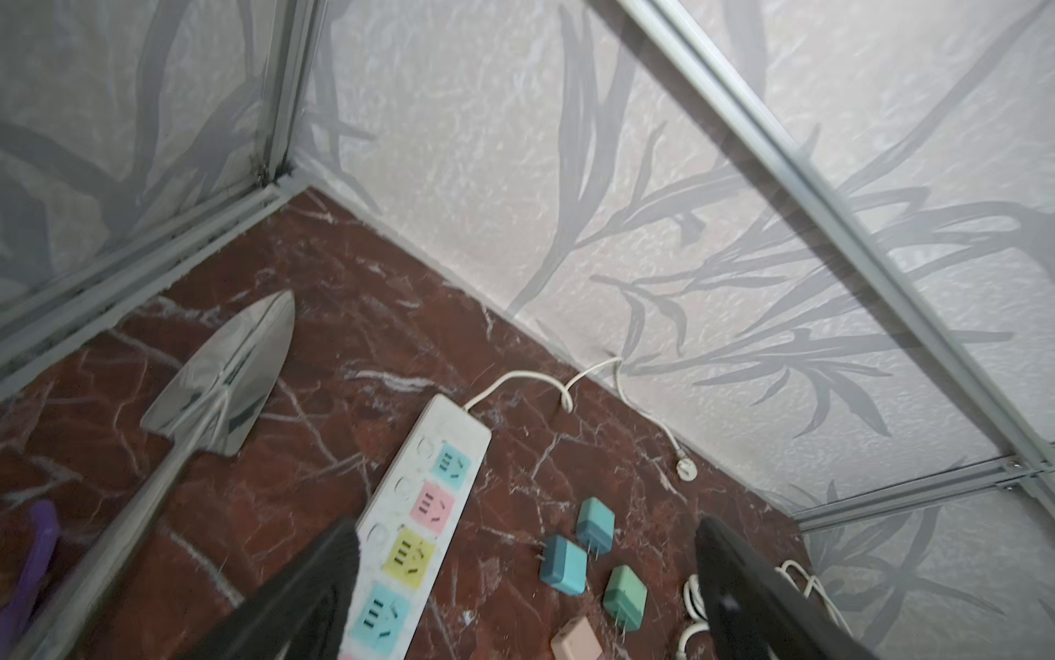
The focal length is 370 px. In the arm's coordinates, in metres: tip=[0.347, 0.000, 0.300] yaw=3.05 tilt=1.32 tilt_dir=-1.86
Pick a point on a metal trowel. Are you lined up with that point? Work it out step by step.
Metal trowel: at (229, 378)
Going straight down, the gripper lands at: (285, 655)
Offset right in the image ~ -0.116 m
Offset up in the image ~ 0.164 m
Image right, in the arm's axes = (cos(yaw), sin(yaw)) = (cos(3.05), sin(3.05)) = (-0.996, 0.091)
Image up, in the arm's axes = (-sin(yaw), cos(yaw)) = (-0.091, -0.996)
Move = offset right * image right + offset up * image up = -0.116 * (-0.996, 0.091) + 0.164 * (-0.091, -0.996) = (0.101, -0.174) m
New position = tip + move = (0.347, 0.000) + (0.101, -0.174) = (0.448, -0.174) m
Distance to move = sqrt(0.101**2 + (-0.174)**2) = 0.201 m
Lined up (within 0.02 m)? 0.201 >= 0.02, so no
